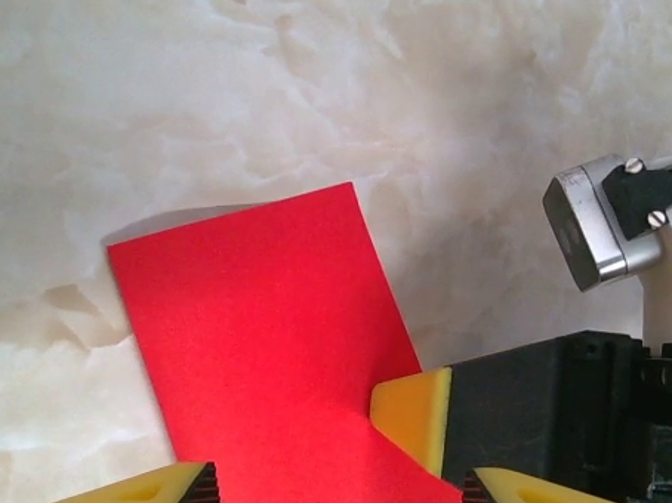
**Question:** Should you shift left or right to be lined up with the red paper @ (265,317)?
**Answer:** Left

**Question:** If the hand keeps moving straight where it points, how far until the fingertips are level with the red paper @ (265,317) in cm?
**Answer:** About 10.5 cm

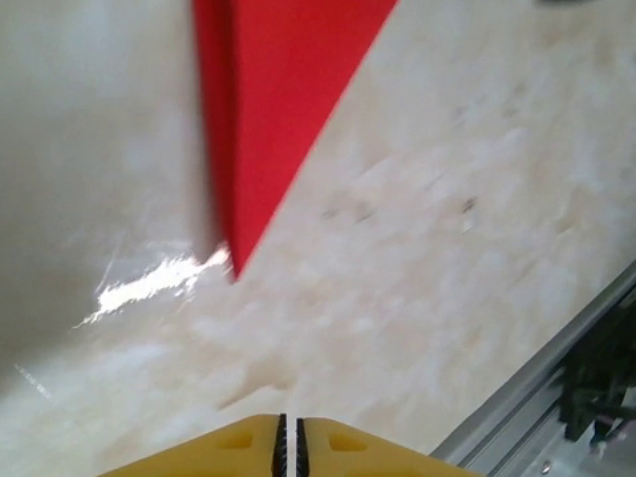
**Question:** If the hand keeps moving straight where it points, how far until the fingertips are level with the red paper @ (292,0) in cm?
**Answer:** About 6.9 cm

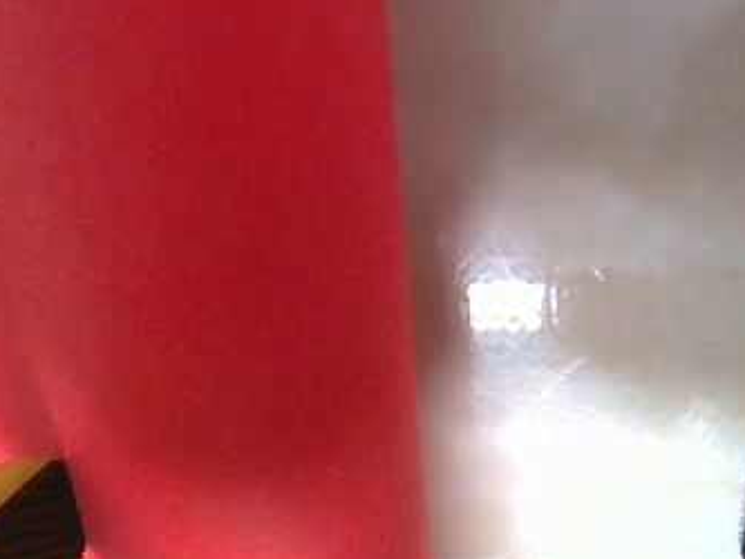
**Question:** If the hand keeps moving straight where it points, how far until the fingertips are level with the red sheet @ (45,92) in cm?
**Answer:** About 1.0 cm

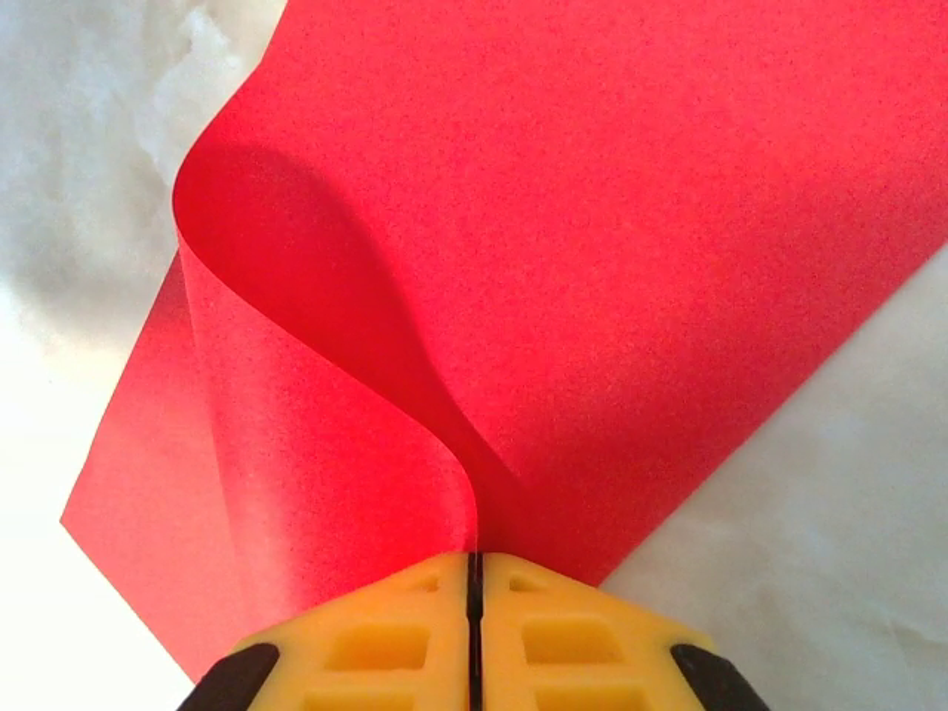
**Question:** If the hand keeps moving straight where it points, how far until the fingertips are level with the red paper @ (519,255) in cm?
**Answer:** About 1.4 cm

